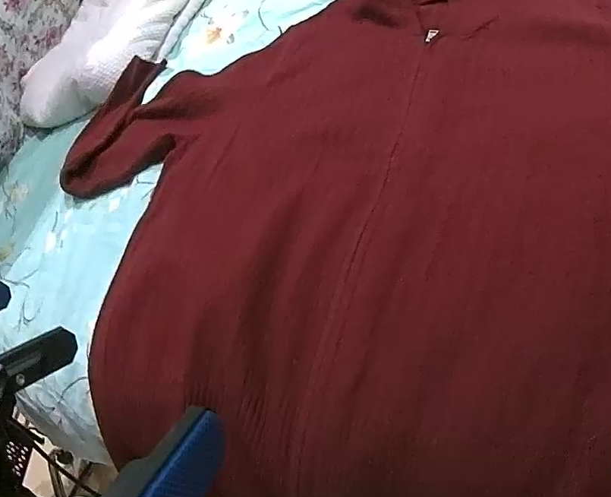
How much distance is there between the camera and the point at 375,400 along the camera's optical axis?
0.203 metres

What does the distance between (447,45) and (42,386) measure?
482 millimetres

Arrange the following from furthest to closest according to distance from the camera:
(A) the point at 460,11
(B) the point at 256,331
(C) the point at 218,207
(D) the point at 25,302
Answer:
1. (D) the point at 25,302
2. (A) the point at 460,11
3. (C) the point at 218,207
4. (B) the point at 256,331

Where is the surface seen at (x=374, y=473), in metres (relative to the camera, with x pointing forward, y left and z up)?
(0.186, -0.027, -0.098)

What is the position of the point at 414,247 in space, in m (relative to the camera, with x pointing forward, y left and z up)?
(0.244, -0.058, 0.001)

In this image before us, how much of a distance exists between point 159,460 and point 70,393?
0.323m

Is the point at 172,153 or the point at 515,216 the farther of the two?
the point at 172,153

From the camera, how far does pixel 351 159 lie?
316mm

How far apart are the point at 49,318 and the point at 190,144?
0.221 metres

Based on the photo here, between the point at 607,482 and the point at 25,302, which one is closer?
the point at 607,482

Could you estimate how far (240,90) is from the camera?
0.466m

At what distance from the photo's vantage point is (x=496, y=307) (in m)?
0.197

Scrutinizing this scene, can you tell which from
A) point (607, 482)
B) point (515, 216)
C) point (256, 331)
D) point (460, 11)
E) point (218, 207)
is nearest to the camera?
point (607, 482)

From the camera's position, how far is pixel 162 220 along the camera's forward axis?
0.383 meters

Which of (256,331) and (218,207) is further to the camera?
(218,207)

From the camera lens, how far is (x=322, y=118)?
0.365m

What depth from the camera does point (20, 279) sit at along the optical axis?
48.8cm

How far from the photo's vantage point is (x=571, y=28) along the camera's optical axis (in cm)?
30.2

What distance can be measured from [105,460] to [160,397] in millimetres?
141

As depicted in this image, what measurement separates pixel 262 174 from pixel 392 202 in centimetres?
11.6

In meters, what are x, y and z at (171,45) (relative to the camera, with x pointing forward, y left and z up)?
(0.690, 0.232, 0.324)

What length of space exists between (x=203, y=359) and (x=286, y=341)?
5.8 centimetres

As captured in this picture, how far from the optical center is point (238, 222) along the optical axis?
1.067 feet
